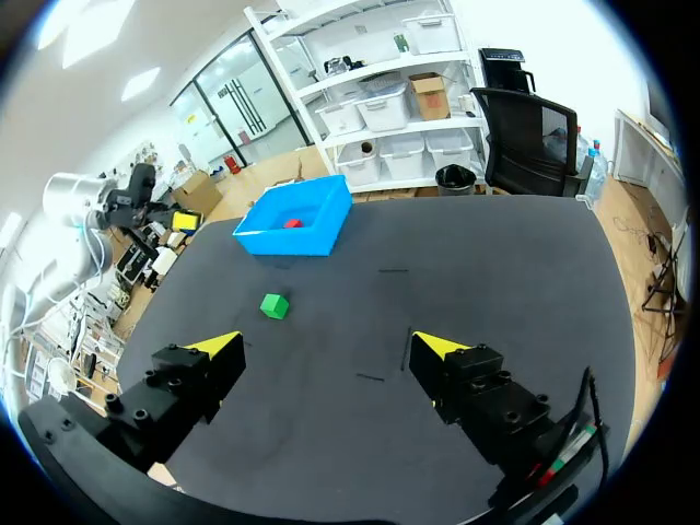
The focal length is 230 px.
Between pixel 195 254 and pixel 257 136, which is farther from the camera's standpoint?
pixel 257 136

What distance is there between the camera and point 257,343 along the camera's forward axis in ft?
1.119

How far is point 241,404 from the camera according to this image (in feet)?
0.893

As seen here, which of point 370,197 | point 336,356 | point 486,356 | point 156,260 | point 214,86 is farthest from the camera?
point 214,86

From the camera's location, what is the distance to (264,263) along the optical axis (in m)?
0.479

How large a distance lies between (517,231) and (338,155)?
1547 mm

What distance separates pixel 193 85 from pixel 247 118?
143.3 centimetres

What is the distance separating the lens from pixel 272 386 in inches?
11.02

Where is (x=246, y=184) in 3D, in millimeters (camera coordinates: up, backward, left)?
(1023, -3050, 1296)

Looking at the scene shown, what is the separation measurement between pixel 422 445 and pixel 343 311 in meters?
0.214

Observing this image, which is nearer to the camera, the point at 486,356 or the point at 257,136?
the point at 486,356

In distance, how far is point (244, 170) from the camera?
12.168ft

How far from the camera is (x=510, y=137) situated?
2.147 feet

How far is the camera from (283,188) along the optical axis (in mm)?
538

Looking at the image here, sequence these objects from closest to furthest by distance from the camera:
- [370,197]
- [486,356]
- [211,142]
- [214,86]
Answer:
[486,356] < [370,197] < [214,86] < [211,142]

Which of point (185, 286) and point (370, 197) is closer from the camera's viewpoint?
point (185, 286)

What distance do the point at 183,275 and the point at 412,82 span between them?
136.8cm

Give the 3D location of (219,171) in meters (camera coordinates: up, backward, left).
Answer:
(1.600, -3.789, 2.229)

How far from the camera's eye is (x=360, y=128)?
1.333 m

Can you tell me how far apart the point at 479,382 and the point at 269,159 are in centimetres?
400.8

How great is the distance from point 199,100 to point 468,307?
4.781m

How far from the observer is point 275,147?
11.633 ft

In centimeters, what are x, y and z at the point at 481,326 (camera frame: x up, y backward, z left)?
(-8.5, -22.9, -17.4)
